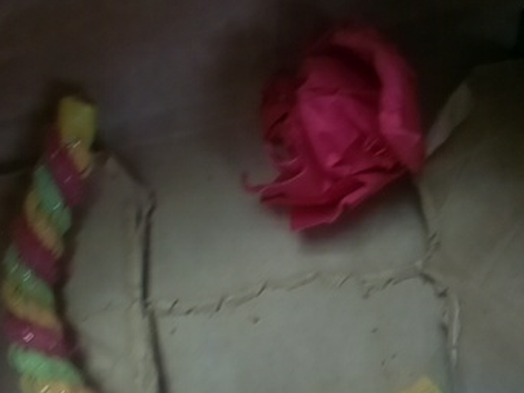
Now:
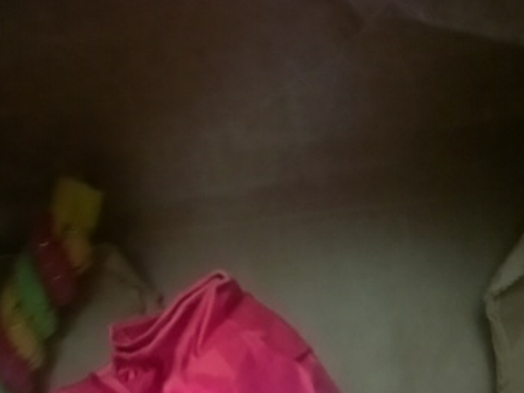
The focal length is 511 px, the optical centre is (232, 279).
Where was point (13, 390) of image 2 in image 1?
[42, 273]
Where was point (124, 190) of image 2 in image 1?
[113, 107]
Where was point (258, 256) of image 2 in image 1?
[229, 152]
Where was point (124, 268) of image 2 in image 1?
[120, 172]
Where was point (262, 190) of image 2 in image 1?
[228, 96]
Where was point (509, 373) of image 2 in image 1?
[440, 230]
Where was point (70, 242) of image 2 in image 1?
[74, 151]
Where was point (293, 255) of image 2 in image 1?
[258, 148]
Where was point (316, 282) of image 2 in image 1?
[278, 170]
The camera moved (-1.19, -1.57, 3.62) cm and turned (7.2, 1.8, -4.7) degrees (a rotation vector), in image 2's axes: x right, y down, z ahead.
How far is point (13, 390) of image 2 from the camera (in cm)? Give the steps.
Same point in image 1: (42, 273)
Lens distortion: small
Corrected for the turn = (42, 273) rotated by (-7.2, -1.8, 4.7) degrees = (21, 321)
Shift in y = 321 - 390 = -69 px
Pixels from centre = 321 - 279 = 42 px
Depth = (focal length * move down - pixels from centre * move ahead) / shift = (511 * (-1.57) - 42 * 3.62) / (-69) = (-802.27 - 152.04) / (-69) = -954.31 / (-69) = 13.8 cm
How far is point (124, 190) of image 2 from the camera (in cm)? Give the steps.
Same point in image 1: (113, 107)
Lens distortion: small
Corrected for the turn = (113, 107) rotated by (-7.2, -1.8, 4.7) degrees = (112, 165)
Shift in y = 165 - 190 = -25 px
Pixels from centre = 165 - 279 = -114 px
Depth = (focal length * move down - pixels from centre * move ahead) / shift = (511 * (-1.57) - (-114) * 3.62) / (-25) = (-802.27 - (-412.68)) / (-25) = -389.59 / (-25) = 15.6 cm
